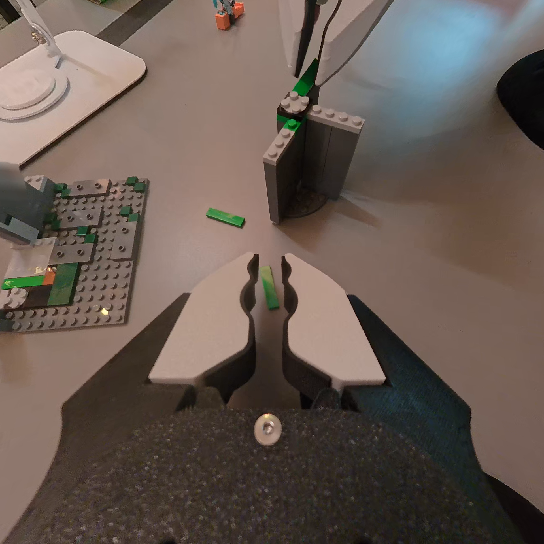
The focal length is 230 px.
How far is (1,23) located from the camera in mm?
1758

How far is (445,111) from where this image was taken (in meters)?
0.214

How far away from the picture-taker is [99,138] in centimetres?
22.9

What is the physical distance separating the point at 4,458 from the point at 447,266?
0.306m

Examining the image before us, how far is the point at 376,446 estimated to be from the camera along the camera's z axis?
47mm

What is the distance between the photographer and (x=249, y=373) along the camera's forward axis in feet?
0.250

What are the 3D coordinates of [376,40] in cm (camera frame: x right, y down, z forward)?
(11.8, -26.3, 25.9)

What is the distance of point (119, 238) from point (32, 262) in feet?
0.220

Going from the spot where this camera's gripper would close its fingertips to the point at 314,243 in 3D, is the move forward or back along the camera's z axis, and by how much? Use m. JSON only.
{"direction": "forward", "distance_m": 0.031}

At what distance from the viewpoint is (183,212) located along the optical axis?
192 millimetres

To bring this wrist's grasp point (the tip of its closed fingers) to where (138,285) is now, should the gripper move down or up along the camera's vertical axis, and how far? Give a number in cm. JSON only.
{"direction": "down", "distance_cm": 2.0}

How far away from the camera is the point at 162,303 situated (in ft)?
0.539

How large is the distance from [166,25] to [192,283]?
0.362 m

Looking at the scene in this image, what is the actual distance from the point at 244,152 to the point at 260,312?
150 mm

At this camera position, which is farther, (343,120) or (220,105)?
(220,105)

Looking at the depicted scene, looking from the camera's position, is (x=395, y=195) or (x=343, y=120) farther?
(x=395, y=195)

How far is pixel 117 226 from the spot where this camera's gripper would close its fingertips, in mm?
132

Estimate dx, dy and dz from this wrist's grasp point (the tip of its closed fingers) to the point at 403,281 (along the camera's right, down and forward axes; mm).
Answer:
(93, 16, 16)

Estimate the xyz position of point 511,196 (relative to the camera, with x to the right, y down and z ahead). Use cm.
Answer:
(18.6, -5.9, 17.8)

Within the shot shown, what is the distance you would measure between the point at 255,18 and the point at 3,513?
50.0 centimetres

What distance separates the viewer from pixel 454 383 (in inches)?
5.34

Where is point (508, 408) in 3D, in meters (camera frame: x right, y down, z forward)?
(0.134, 0.078, 0.130)

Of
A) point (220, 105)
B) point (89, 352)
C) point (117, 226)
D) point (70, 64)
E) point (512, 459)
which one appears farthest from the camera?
point (70, 64)

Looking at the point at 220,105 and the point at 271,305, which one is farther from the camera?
the point at 220,105

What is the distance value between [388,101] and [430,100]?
0.039 metres

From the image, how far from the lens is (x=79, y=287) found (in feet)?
0.547

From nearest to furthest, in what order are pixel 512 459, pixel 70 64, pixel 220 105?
pixel 512 459 → pixel 220 105 → pixel 70 64
